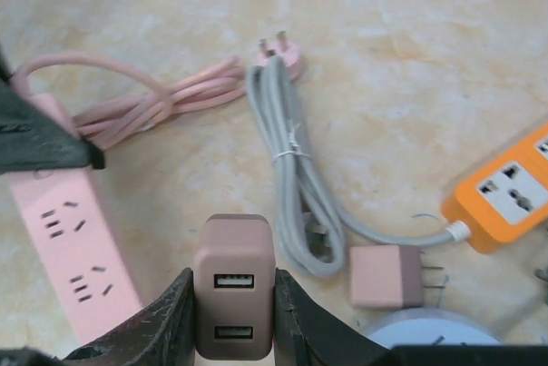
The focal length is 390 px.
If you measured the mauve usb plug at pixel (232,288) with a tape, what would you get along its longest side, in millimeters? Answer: 51 mm
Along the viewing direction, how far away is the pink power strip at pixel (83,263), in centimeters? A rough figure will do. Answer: 23 cm
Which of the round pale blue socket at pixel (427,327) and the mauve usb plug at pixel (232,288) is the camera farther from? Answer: The round pale blue socket
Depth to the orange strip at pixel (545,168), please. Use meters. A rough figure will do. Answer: 0.25 m
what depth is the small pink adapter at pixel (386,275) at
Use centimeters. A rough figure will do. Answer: 25 cm
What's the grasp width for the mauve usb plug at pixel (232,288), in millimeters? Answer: 25 mm
